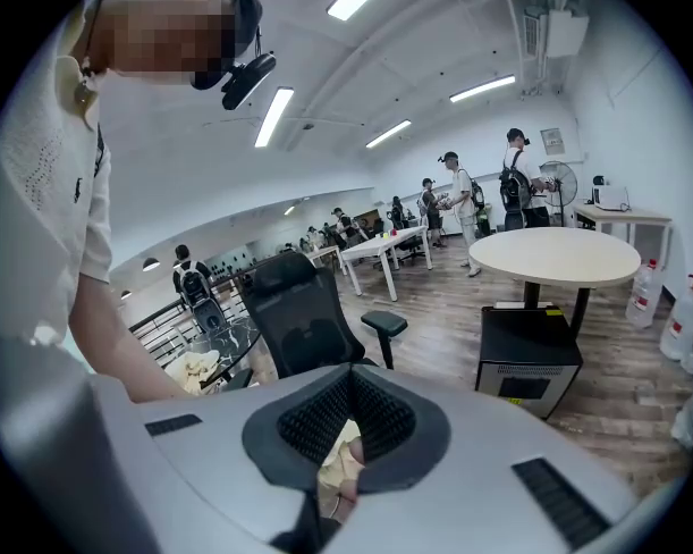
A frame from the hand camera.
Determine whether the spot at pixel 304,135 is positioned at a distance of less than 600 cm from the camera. Yep.
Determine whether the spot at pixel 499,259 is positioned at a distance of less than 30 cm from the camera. Nope.
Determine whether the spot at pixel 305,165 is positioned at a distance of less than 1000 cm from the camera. Yep.
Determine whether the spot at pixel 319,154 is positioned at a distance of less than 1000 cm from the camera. Yep.
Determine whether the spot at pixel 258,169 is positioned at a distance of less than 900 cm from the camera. Yep.
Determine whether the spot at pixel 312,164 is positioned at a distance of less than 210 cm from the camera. Nope.
